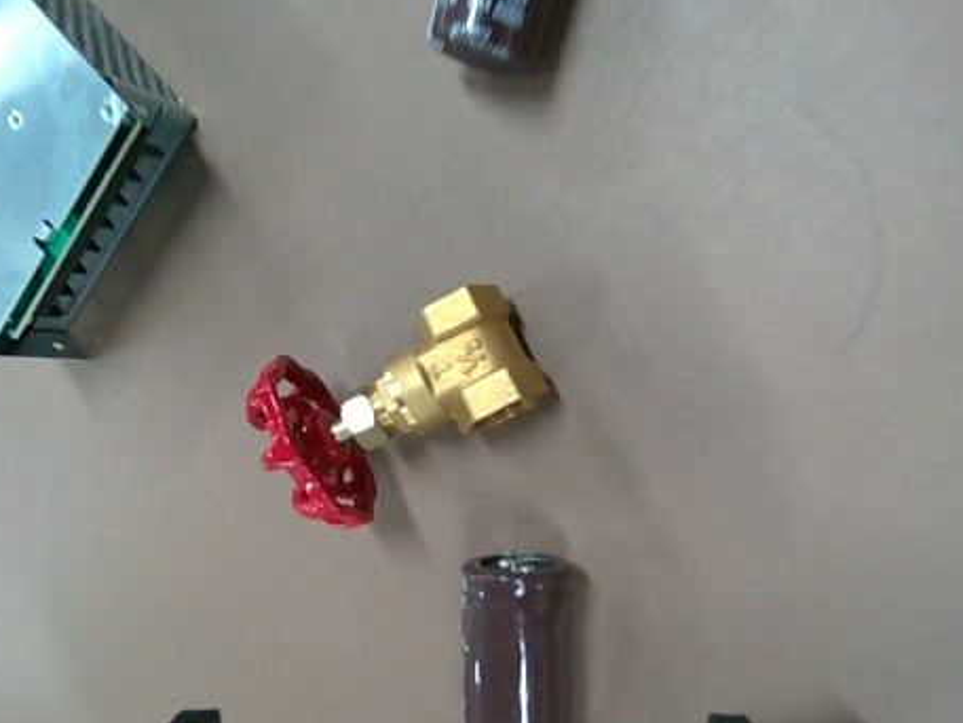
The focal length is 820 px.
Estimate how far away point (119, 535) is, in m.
0.298
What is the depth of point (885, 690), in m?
0.203
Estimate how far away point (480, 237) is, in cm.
23.5
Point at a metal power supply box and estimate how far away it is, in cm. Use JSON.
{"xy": [3, 146], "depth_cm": 25.3}
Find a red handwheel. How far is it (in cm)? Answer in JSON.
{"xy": [330, 485], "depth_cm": 21.9}
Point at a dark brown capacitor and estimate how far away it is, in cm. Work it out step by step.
Pixel: (518, 679)
Opposite edges: (463, 678), (573, 678)
Size in the image = 573 - 463 = 110 px
Physical size: about 3.0 cm
Distance from the camera = focal length * physical size / size in the image = 820 * 3.0 / 110 = 22.4 cm
